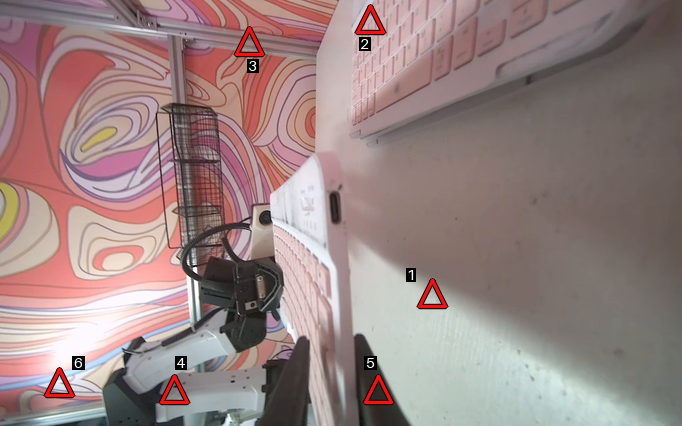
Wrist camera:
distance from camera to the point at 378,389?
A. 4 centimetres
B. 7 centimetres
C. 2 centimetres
B

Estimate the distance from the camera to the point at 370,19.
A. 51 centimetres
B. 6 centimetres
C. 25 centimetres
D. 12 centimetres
C

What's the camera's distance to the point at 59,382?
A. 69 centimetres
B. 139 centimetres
A

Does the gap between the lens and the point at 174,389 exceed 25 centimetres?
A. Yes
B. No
A

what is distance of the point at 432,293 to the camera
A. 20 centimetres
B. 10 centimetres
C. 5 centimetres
A

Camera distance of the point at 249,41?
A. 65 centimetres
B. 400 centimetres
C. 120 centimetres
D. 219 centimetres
A

